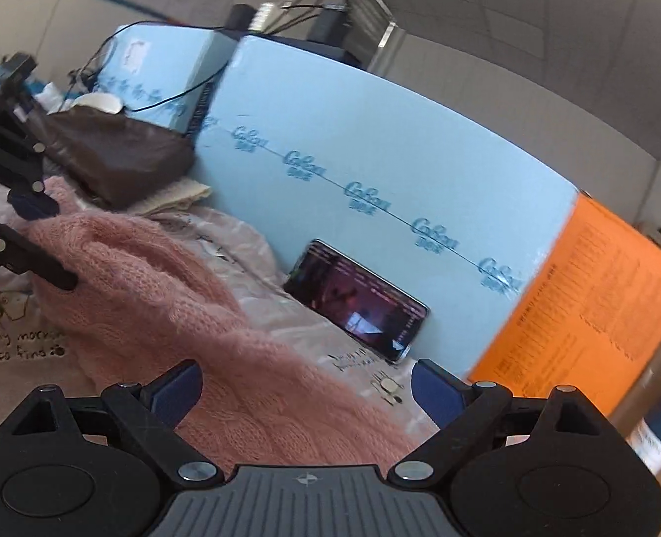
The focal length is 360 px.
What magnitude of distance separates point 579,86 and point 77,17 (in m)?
4.124

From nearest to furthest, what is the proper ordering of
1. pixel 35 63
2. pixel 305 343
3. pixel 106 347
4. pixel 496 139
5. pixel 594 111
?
1. pixel 106 347
2. pixel 305 343
3. pixel 496 139
4. pixel 35 63
5. pixel 594 111

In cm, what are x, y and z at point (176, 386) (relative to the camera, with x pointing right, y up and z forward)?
(-4.5, -3.5, 9.8)

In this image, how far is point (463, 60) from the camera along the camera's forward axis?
363.5 centimetres

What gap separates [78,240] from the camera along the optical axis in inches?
5.71

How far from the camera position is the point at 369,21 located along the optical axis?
3.432 metres

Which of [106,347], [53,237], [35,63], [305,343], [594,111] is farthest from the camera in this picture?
[594,111]

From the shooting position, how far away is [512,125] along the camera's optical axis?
347.5 cm

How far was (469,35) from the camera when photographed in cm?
314.8

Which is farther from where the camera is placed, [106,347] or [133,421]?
[106,347]

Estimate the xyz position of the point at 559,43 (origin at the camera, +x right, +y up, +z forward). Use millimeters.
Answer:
(1975, 1898, 2231)

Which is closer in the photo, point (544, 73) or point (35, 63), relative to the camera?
point (35, 63)

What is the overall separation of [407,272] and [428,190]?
9.6 centimetres

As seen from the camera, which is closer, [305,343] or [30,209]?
[30,209]

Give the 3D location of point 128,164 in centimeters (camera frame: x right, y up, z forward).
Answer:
(-23.4, 12.4, 37.3)

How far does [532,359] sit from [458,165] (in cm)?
25.8

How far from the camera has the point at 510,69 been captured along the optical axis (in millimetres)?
3378

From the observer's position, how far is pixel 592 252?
14.63 inches

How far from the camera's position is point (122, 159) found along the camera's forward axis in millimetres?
378

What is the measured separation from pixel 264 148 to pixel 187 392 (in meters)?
0.398

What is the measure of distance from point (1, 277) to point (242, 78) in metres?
0.387

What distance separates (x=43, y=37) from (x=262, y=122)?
2.043 metres

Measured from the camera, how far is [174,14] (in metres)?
1.859
